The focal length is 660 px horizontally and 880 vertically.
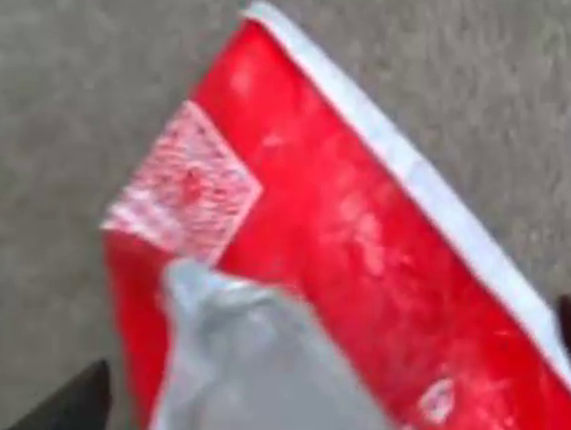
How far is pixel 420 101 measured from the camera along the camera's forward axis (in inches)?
7.00

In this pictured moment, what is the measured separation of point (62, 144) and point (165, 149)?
1.20 inches

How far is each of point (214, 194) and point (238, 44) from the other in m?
0.031

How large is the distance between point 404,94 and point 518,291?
5.2 centimetres

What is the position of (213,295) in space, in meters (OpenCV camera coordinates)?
(-0.013, 0.011, 0.115)

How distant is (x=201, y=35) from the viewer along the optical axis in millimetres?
174

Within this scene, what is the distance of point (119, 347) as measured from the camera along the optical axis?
155 millimetres

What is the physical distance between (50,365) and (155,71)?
2.39 inches

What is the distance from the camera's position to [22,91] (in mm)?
166

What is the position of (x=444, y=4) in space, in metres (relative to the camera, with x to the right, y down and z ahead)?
(0.044, -0.044, 0.185)

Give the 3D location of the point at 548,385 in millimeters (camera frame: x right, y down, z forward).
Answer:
(58, 28, 143)

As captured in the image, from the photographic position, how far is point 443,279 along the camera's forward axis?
0.486 ft

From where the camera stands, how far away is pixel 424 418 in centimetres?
14.2

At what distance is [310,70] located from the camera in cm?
16.1

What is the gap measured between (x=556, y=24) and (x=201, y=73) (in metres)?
0.101

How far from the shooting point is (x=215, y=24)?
17.5cm

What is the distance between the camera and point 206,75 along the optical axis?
0.525ft

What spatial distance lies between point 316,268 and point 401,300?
0.066ft
